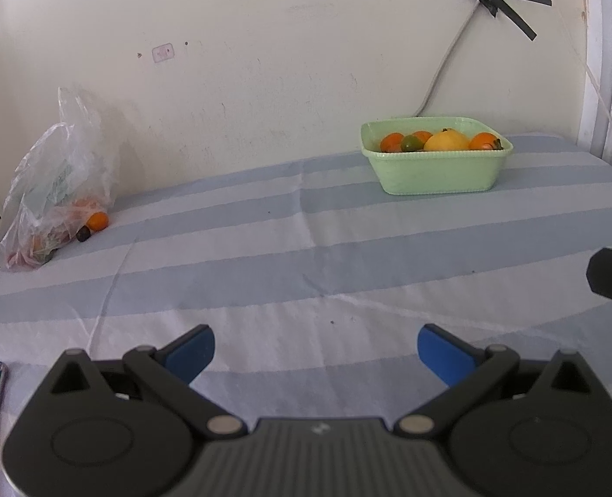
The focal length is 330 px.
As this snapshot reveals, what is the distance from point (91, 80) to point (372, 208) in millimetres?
475

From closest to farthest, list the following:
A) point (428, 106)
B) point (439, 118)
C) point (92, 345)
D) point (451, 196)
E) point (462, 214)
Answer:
point (92, 345) → point (462, 214) → point (451, 196) → point (439, 118) → point (428, 106)

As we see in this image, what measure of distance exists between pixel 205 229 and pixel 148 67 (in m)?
0.28

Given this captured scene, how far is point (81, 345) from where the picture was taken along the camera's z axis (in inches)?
9.23

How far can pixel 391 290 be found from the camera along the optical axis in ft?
0.76

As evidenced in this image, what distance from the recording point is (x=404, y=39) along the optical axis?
0.38 meters

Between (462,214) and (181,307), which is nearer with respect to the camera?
(181,307)

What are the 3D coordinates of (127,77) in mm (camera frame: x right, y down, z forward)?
(-277, -262, 392)

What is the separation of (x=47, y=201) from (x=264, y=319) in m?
0.40

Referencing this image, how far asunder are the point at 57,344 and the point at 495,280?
15.61 inches

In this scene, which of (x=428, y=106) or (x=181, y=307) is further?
(x=428, y=106)

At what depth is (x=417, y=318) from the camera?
208 mm

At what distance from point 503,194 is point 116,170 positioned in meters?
0.55

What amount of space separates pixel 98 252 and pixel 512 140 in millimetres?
635

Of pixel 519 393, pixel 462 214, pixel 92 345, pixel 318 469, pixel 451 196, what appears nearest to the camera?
pixel 318 469

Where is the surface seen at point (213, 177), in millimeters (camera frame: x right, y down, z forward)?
(-147, -113, 494)

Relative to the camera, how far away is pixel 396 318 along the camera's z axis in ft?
0.69

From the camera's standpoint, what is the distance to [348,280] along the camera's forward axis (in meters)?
0.25

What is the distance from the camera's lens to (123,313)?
26.0 centimetres

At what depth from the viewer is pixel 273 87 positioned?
42.8 cm

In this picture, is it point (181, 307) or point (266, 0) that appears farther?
point (266, 0)

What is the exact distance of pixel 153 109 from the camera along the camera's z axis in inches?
16.96

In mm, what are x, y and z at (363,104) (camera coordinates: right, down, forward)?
(84, -217, 449)
